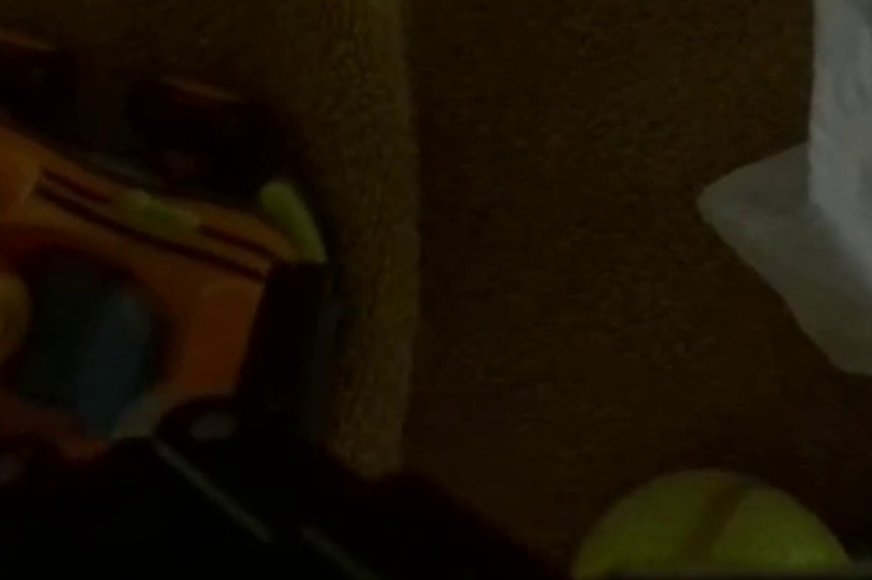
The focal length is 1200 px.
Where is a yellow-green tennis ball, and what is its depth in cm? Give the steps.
Pixel: (703, 523)
Edges: (593, 527), (814, 517)
Span in pixels = sqrt((814 - 593)^2 + (527 - 517)^2) = 221 px
Physical span ≈ 4.6 cm
Depth = focal length * physical span / span in pixels = 1200 * 4.6 / 221 = 25.0 cm
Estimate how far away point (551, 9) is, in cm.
26.4
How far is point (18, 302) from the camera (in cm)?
22.7
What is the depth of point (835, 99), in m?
0.23
